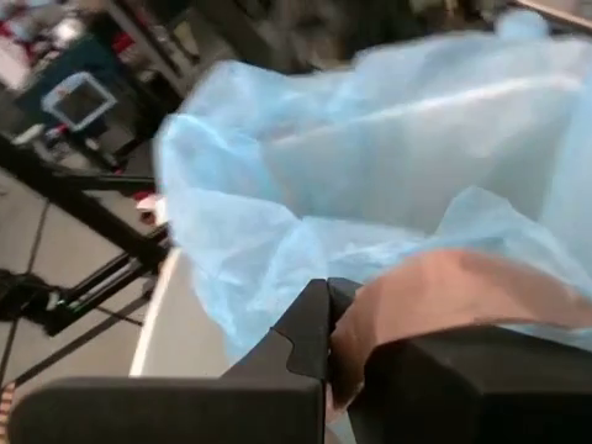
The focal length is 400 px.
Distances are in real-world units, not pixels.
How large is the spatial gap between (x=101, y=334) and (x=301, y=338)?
2.248 m

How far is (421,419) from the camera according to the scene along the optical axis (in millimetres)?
39

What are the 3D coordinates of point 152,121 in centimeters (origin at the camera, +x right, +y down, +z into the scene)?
(-91.9, -64.2, 252.1)

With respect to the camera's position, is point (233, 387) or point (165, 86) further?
point (165, 86)

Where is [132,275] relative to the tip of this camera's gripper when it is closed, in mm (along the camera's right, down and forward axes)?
(-313, 81, 624)

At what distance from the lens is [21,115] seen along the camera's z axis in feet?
8.416

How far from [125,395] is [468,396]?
0.031 metres

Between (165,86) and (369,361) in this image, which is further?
(165,86)

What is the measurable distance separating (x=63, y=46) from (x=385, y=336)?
254.6 centimetres

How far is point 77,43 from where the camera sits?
205.2 centimetres

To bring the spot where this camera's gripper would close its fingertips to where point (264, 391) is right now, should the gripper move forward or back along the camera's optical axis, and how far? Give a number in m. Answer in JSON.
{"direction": "back", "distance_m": 0.074}

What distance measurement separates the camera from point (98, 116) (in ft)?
7.566

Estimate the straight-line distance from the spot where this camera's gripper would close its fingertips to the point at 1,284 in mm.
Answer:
787

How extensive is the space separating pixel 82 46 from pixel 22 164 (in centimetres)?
189.5

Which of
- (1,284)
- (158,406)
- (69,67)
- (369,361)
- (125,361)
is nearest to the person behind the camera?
(158,406)

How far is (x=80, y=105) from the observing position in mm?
2212

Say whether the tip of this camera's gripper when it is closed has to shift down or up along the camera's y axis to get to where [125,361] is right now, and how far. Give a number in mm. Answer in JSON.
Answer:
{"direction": "down", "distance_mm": 627}

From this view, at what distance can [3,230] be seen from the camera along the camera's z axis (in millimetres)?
3457

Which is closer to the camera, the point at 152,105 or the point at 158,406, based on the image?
the point at 158,406

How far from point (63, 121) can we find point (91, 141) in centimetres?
27.1

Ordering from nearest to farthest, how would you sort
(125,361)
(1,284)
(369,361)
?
(369,361) → (1,284) → (125,361)

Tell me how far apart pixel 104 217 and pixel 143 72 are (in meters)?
2.169

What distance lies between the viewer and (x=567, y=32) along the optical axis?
551mm

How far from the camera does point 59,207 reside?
1.969 feet

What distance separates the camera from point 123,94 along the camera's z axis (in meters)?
2.334

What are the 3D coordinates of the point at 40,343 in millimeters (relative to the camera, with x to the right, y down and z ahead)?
(-1482, 703, 2251)

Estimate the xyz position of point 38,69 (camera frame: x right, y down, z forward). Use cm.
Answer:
(-142.1, -84.1, 215.4)
